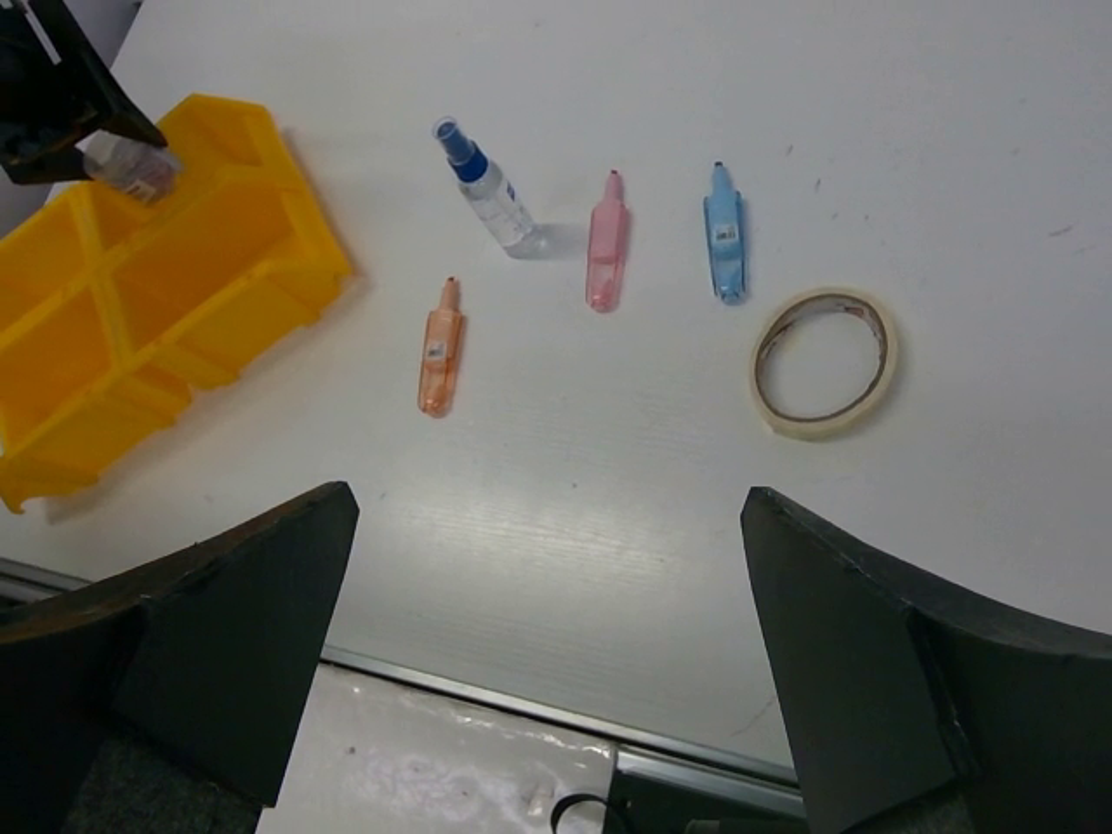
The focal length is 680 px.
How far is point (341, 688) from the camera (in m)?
0.454
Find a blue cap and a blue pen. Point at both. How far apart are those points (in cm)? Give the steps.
Blue cap: pixel (469, 160), depth ≈ 43.5 cm
Blue pen: pixel (723, 204), depth ≈ 47.3 cm
Gap across the image ≈ 17.2 cm
Depth gap = 47.3 − 43.5 = 3.8 cm
Distance = √(gap across the image² + depth gap²) = √(17.2² + 3.8²) = 17.6 cm
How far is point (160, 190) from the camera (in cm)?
59.4
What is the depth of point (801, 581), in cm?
11.0
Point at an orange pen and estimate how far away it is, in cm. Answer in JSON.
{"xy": [445, 320], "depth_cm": 51.7}
